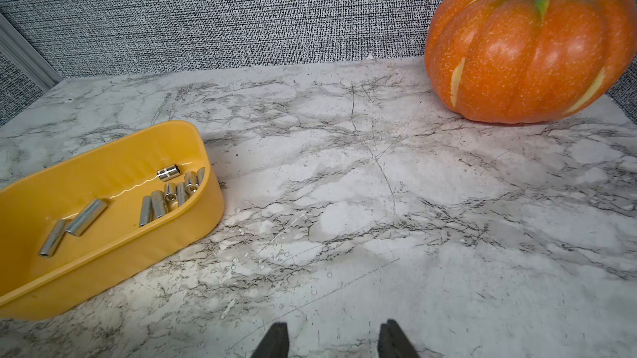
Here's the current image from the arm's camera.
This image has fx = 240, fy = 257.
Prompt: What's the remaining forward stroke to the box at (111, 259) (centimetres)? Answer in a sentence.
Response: The gripper's remaining advance to be level with the box at (111, 259) is 11.7 cm.

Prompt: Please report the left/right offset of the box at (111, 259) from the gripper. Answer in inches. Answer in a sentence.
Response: Measured sideways from the fingers, the position of the box at (111, 259) is 8.4 in left.

